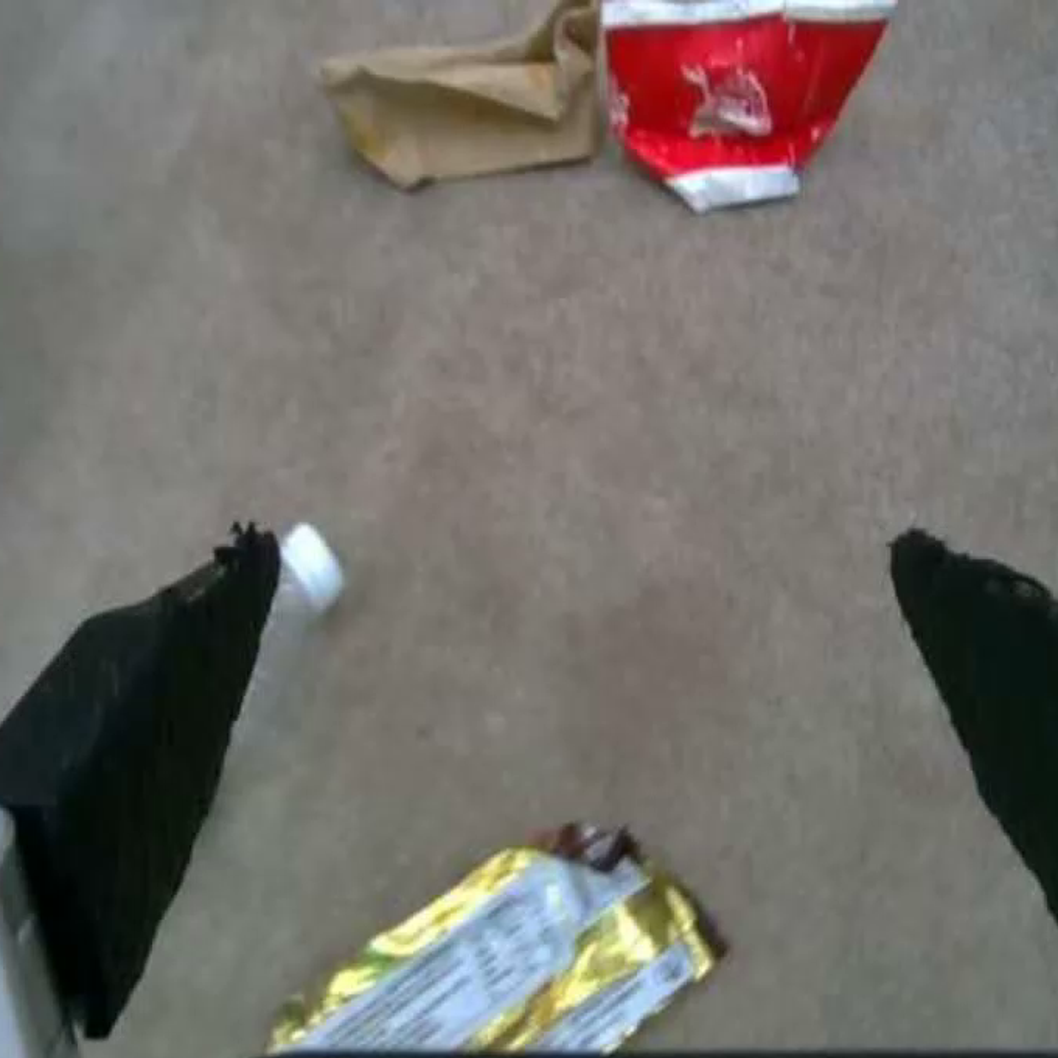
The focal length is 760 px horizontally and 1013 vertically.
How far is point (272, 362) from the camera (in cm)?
46.3
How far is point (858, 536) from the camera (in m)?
0.38
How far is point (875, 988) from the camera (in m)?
0.30
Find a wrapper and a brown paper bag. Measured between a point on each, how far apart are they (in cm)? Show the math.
Wrapper: at (729, 90), depth ≈ 45.5 cm
Brown paper bag: at (429, 114), depth ≈ 49.6 cm
Difference across the image ≈ 18.7 cm
Depth difference = 49.6 − 45.5 = 4.1 cm
Distance = √(difference across the image² + depth difference²) = √(18.7² + 4.1²) = 19.1 cm
